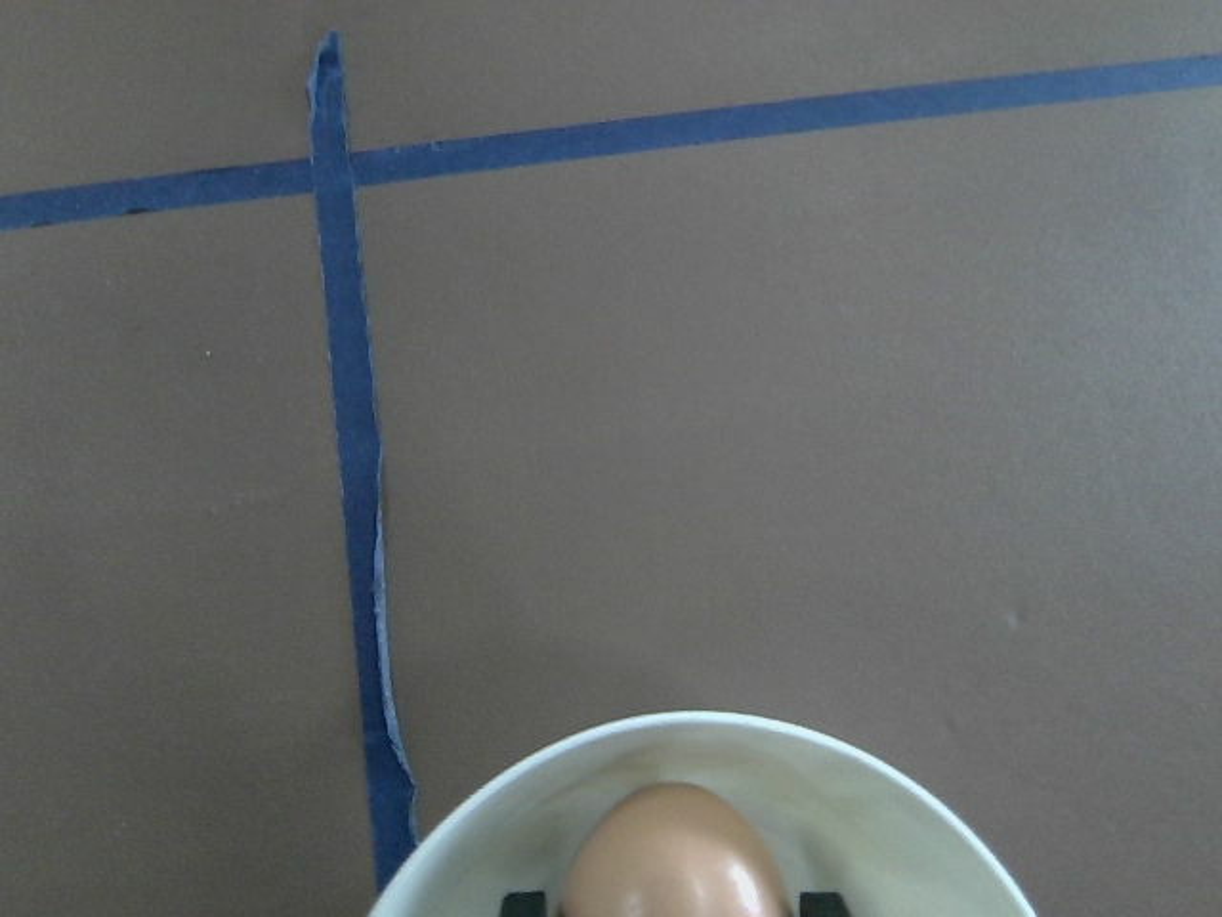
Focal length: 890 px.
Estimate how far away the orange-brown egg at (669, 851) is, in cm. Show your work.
Physical span ≈ 3.4 cm
Edges: (581, 851), (768, 851)
Apparent span = 768 - 581 = 187 px
Distance = focal length · physical span / apparent span = 890 · 3.4 / 187 = 16.2 cm
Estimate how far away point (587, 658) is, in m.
0.196
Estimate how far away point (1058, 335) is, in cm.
22.3
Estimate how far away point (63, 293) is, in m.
0.212
